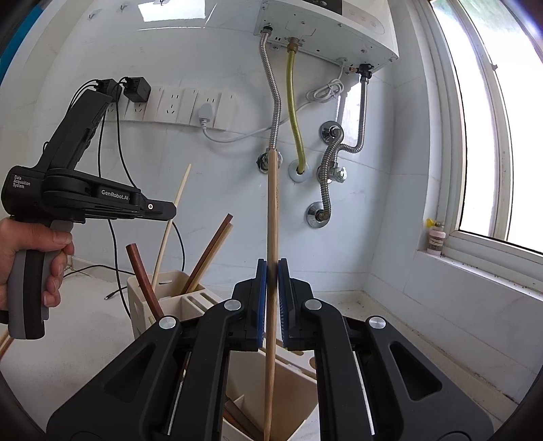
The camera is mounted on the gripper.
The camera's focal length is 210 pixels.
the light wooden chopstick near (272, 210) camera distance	129 millimetres
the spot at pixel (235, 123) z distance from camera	421 millimetres
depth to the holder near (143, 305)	146 millimetres
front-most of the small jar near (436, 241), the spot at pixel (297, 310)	the spot at pixel (297, 310)
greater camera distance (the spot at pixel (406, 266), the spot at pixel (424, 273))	the spot at pixel (406, 266)
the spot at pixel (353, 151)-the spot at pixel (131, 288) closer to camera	the spot at pixel (131, 288)
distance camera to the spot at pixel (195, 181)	426 millimetres
